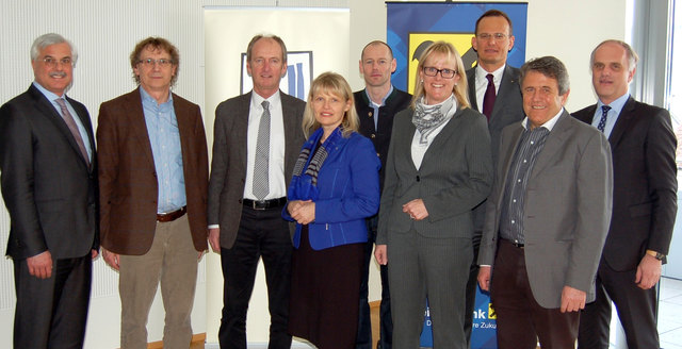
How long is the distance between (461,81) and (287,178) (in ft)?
3.32

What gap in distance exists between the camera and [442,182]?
236cm

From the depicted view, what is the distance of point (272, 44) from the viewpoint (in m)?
2.85

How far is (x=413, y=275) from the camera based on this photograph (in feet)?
7.82

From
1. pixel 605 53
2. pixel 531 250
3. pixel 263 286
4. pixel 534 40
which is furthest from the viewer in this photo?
pixel 534 40

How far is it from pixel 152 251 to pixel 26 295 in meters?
0.58

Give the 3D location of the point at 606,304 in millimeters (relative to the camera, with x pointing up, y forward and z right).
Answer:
(-676, 2771, 1377)

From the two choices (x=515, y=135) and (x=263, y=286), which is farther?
(x=263, y=286)

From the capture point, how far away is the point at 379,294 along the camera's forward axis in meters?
4.69

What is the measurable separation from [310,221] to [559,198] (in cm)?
103

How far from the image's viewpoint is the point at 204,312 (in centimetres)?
397

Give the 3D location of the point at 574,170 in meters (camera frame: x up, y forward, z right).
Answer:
(0.01, 2.09, 0.91)

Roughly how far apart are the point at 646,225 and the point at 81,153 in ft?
8.73

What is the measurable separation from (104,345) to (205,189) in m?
1.56

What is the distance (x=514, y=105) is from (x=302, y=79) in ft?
4.72

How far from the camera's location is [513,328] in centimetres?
228

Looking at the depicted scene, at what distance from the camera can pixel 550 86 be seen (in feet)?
7.09

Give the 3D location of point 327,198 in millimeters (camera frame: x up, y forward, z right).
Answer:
(-107, 2379, -59)

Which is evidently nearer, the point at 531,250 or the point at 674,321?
the point at 531,250

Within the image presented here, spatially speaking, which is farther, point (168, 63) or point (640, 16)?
point (640, 16)

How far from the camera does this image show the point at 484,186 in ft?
7.70

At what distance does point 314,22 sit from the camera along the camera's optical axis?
3635 mm

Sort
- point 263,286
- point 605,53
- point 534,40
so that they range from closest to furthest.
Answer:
point 605,53 → point 263,286 → point 534,40
